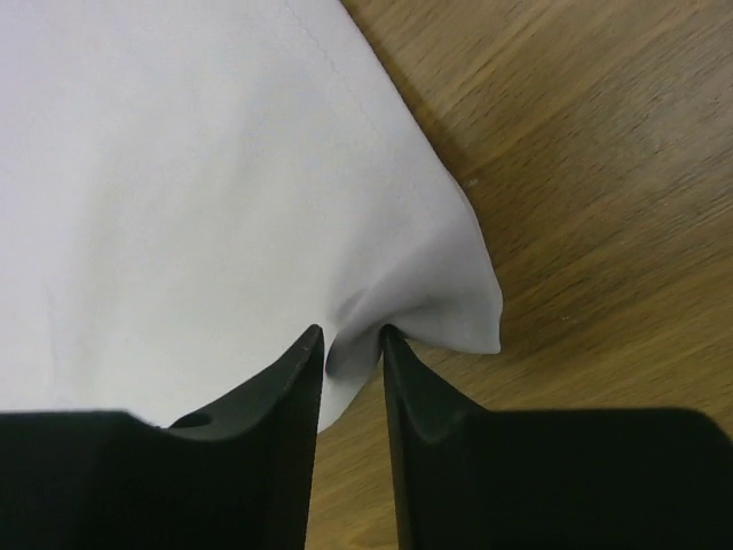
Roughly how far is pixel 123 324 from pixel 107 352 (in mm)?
25

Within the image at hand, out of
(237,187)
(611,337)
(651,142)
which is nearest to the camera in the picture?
(651,142)

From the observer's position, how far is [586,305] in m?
0.126

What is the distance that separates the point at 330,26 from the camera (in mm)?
116

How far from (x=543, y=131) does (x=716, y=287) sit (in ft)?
0.193

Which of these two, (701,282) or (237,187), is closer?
(701,282)

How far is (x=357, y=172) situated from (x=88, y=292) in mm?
144

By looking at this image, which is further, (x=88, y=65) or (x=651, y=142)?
(x=88, y=65)

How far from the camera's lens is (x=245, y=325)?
0.174 meters

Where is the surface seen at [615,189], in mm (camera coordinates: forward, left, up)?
(110, -61, 22)

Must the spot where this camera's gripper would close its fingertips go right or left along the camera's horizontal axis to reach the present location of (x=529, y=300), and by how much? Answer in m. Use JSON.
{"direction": "right", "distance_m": 0.053}

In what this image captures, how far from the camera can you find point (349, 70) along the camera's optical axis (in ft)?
0.390

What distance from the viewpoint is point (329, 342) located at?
16.2 cm

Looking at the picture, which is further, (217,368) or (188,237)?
(217,368)

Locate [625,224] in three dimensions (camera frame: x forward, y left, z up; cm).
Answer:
(11.3, -6.5, 1.4)

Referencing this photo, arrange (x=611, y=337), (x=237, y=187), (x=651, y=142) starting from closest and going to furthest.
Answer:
(x=651, y=142)
(x=611, y=337)
(x=237, y=187)

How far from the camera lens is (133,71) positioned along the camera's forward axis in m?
0.141

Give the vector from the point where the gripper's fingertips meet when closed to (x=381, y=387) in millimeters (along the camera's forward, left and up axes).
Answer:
(16, -11, -21)

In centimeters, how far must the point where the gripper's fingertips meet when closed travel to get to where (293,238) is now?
3.7

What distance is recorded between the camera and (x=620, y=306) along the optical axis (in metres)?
0.122

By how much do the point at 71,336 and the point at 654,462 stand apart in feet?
0.821

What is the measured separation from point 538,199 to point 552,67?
32 mm

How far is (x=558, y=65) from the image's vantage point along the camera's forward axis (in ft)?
0.338

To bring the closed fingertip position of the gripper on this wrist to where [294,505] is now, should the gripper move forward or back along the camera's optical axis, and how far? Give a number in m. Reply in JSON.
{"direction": "back", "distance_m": 0.054}

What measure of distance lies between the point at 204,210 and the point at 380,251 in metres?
0.066

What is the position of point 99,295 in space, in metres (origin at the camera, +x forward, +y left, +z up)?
(0.197, 0.119, -0.008)

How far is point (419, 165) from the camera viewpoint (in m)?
0.123
